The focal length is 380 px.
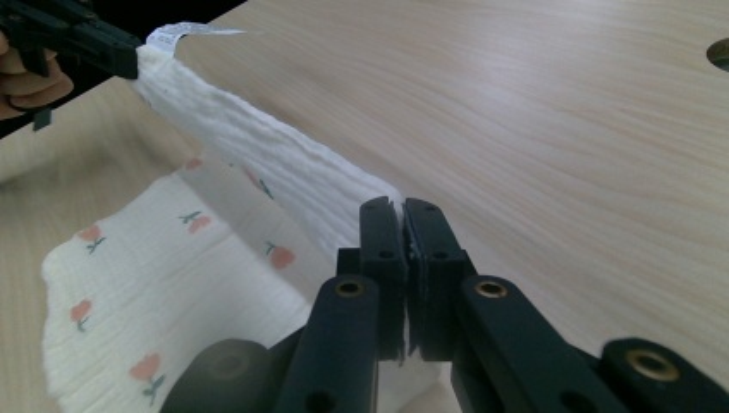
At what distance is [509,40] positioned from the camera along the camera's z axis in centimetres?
32.8

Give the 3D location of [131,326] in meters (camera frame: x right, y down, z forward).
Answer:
(-0.146, 0.075, 0.233)

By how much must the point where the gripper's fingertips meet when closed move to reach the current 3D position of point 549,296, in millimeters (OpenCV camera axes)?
(83, 38, 72)

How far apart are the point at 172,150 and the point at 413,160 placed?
0.753ft

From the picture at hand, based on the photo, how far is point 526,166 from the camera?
0.780 feet

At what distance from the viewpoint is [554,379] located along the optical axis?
1.92 inches

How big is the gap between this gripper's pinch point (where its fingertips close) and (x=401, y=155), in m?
0.164

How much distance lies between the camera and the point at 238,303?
224 mm

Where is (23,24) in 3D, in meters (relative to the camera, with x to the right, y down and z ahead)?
(-0.220, -0.117, 0.241)

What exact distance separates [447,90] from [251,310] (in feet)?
0.730

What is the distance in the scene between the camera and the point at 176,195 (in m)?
0.304

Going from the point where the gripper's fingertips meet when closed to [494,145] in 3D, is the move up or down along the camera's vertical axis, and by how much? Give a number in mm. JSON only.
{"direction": "up", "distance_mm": 48}

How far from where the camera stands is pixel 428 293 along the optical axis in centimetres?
7.7

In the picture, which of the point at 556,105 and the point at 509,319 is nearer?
the point at 509,319

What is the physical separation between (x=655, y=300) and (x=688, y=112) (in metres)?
0.138

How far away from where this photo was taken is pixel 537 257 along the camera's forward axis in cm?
19.8

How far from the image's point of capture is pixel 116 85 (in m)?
0.478

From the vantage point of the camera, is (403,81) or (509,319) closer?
(509,319)

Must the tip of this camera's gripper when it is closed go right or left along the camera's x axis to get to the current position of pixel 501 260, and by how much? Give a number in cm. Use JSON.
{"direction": "right", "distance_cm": 6.5}

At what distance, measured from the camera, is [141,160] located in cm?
34.9

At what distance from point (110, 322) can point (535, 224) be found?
0.269 metres

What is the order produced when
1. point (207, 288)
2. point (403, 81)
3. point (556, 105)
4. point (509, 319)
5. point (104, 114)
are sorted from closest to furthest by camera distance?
point (509, 319) → point (207, 288) → point (556, 105) → point (403, 81) → point (104, 114)

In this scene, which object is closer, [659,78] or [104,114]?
[659,78]

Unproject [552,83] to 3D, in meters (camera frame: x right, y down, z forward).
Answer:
(0.143, -0.092, 0.281)

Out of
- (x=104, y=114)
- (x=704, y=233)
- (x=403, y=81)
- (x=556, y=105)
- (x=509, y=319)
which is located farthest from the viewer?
(x=104, y=114)

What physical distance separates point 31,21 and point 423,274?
0.309 meters
